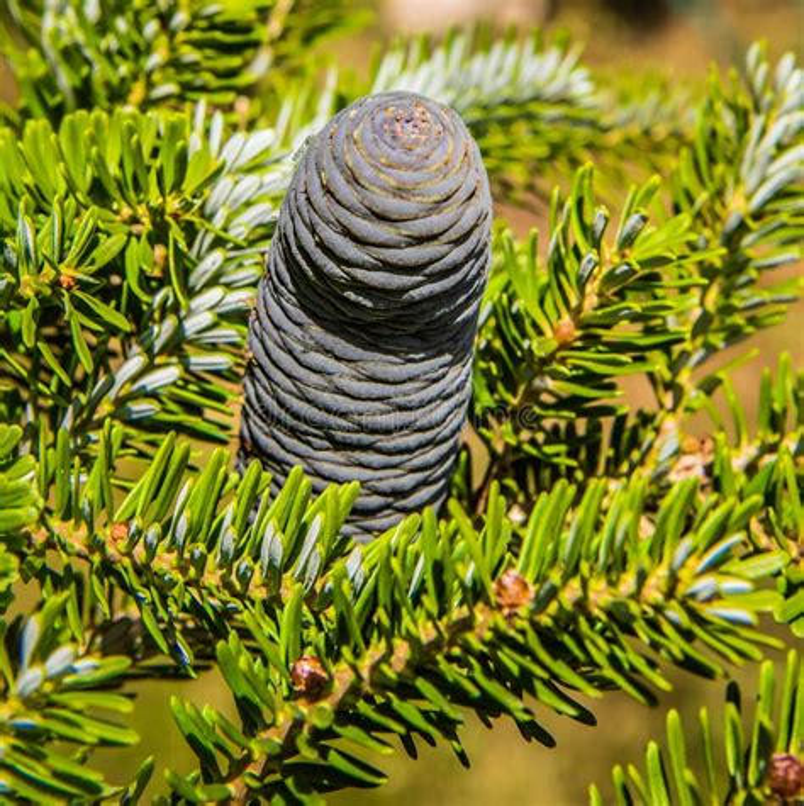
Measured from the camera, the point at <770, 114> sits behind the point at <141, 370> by 4 cm.
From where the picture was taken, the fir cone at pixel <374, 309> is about 25 cm away.
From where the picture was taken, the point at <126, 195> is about 27 cm away.
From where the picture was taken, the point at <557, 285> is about 28 cm away.
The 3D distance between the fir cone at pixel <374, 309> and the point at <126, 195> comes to 5 cm.
